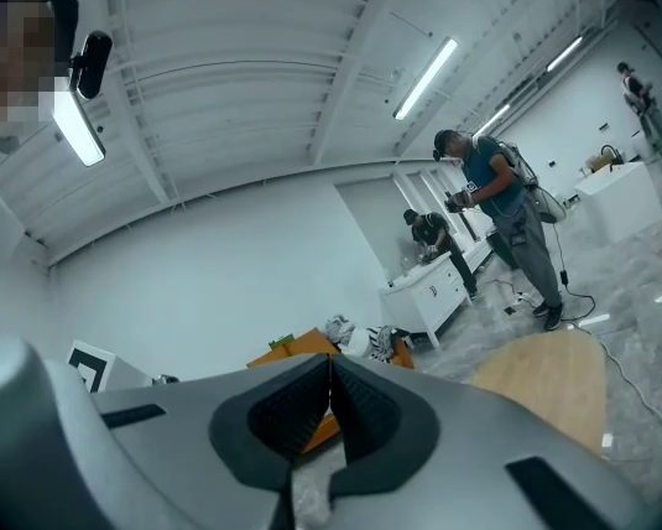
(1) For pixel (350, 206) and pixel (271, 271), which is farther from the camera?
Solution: pixel (350, 206)
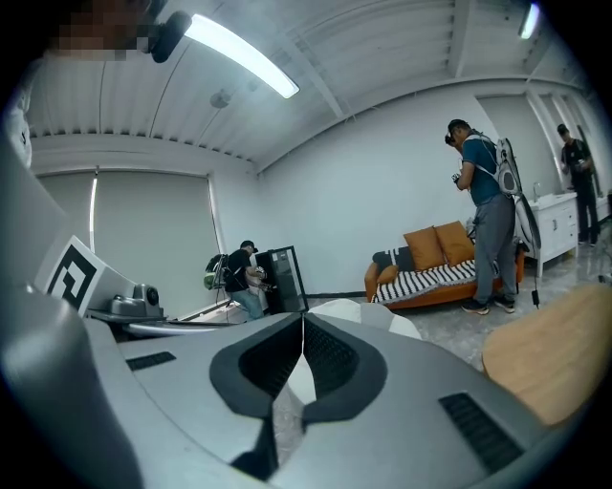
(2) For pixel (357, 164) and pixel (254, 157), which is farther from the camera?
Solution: pixel (254, 157)
